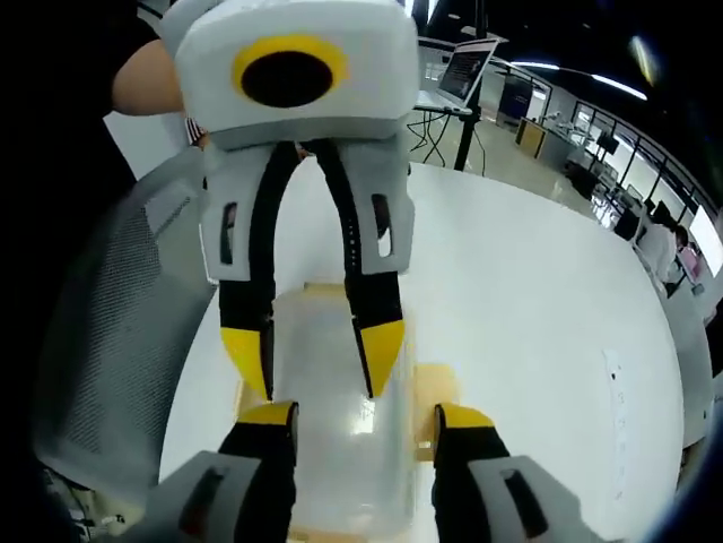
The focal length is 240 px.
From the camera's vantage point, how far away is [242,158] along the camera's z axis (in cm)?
8.1

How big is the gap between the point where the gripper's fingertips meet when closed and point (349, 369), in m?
0.093

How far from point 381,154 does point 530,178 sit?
3585mm

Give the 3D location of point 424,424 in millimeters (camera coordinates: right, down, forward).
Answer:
(31, 69, 105)

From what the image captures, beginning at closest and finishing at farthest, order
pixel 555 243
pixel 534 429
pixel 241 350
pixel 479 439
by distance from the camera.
pixel 479 439, pixel 241 350, pixel 534 429, pixel 555 243

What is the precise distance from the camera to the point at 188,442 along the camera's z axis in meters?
0.153

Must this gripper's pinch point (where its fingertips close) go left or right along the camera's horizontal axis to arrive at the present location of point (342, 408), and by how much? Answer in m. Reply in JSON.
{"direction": "left", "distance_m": 0.029}

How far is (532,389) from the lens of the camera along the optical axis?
0.653 ft

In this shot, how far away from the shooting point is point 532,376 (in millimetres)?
209

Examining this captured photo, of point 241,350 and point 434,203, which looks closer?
point 241,350

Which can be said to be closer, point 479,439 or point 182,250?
point 479,439

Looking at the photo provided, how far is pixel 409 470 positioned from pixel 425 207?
378 mm

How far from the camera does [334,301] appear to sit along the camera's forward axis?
10.12 inches

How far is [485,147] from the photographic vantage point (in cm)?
289.2

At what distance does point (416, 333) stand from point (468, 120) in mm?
667

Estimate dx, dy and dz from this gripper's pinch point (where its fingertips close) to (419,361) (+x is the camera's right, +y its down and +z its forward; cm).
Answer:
(4.5, 1.5, 9.6)

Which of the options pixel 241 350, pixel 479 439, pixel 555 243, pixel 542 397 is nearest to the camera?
pixel 479 439

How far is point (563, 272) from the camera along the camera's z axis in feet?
1.029

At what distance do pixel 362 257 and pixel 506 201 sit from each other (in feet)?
1.634

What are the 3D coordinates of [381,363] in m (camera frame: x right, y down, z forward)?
(0.009, 0.036, 0.111)

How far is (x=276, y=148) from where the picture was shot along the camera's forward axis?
0.084 metres

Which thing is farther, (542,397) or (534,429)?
(542,397)

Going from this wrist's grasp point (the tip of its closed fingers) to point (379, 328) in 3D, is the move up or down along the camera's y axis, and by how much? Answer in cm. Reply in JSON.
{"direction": "up", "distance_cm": 3.8}

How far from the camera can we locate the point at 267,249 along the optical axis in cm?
11.0

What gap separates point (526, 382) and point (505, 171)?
3.171m

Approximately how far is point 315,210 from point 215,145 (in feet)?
0.995

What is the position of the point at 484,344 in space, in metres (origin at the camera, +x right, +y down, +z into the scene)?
(0.134, 0.060, 0.234)
